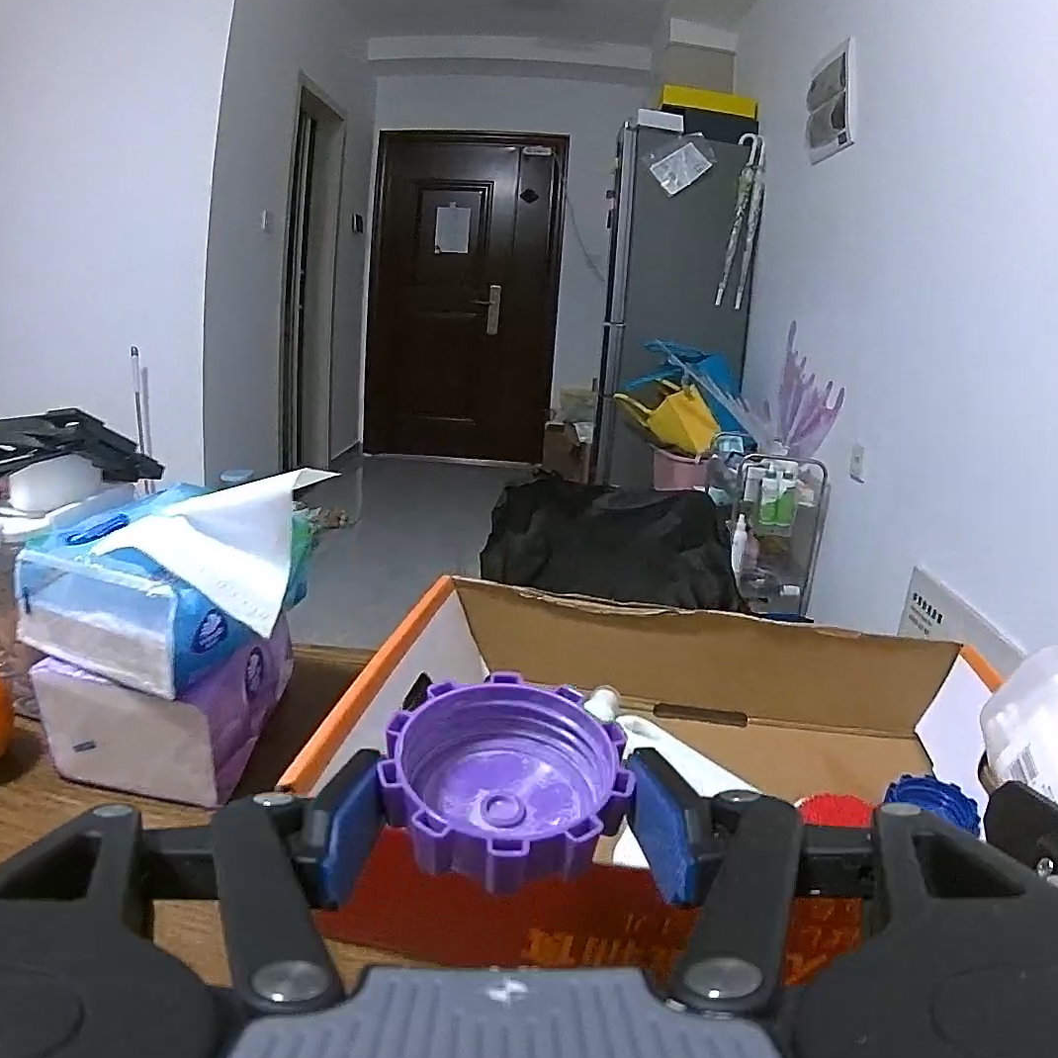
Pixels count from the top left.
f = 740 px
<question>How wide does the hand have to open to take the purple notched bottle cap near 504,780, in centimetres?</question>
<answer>~4.8 centimetres</answer>
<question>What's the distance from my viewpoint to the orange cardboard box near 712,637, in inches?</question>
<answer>~16.6 inches</answer>
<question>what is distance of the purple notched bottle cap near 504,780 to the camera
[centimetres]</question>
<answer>~15.3 centimetres</answer>
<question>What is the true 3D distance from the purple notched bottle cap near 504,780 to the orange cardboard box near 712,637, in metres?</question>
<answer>~0.295 metres</answer>
